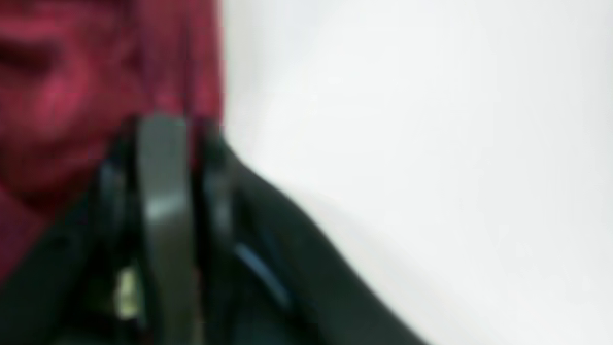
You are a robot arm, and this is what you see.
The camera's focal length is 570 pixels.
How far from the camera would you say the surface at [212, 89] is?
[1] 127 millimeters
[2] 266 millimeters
[1] 127 millimeters
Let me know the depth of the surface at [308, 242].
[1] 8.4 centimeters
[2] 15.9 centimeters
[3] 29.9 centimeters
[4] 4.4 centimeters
[1] 8.4 centimeters
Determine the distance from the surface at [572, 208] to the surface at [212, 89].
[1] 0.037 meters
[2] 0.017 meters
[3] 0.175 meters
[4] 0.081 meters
[4] 0.081 meters
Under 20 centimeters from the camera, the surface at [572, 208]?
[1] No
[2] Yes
[2] Yes
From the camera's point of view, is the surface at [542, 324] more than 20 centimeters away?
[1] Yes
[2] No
[2] No
